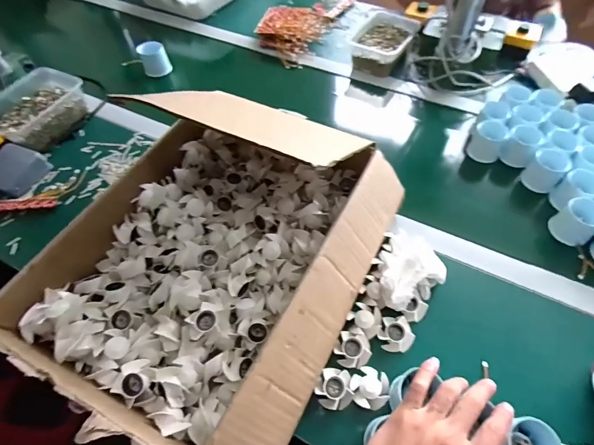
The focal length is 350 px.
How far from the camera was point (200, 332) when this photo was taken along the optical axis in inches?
15.71

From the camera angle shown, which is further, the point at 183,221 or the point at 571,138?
the point at 571,138

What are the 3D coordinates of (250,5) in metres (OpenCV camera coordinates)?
(-0.134, -0.637, 1.030)

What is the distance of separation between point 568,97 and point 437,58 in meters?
0.256

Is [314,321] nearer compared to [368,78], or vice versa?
[314,321]

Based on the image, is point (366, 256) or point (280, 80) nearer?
point (366, 256)

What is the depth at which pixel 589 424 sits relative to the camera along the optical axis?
416 mm

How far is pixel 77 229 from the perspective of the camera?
1.423 feet

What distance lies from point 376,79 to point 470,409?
2.233ft

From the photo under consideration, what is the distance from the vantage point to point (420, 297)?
0.456 meters

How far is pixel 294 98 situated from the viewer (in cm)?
119.6

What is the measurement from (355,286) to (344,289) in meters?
0.023

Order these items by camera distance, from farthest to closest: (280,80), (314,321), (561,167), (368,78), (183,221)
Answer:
(280,80)
(368,78)
(561,167)
(183,221)
(314,321)

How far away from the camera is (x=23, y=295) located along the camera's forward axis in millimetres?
407

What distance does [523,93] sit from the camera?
62.4 centimetres

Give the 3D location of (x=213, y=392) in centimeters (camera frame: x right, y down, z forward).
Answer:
(-9.4, 19.4, 40.3)

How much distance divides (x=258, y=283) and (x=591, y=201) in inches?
19.75

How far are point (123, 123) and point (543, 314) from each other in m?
0.851

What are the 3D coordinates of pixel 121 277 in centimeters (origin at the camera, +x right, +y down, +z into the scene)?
(-21.5, 6.8, 44.7)

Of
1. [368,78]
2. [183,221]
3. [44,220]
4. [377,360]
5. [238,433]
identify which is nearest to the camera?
[238,433]

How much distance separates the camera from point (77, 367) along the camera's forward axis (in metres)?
0.414

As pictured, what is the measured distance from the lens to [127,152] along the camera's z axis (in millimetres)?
669

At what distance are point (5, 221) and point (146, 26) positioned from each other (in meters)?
0.899
